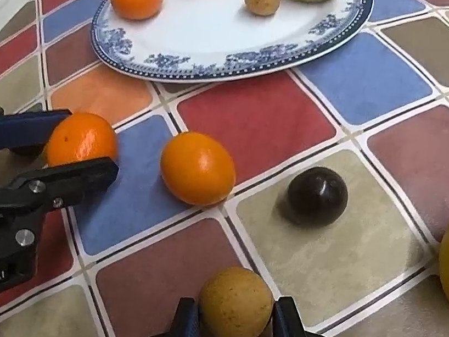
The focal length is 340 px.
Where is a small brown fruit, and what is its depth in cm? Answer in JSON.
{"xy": [236, 305], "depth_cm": 11.0}
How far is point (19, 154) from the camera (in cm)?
18.7
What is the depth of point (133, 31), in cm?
21.7
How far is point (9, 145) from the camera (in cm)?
14.4
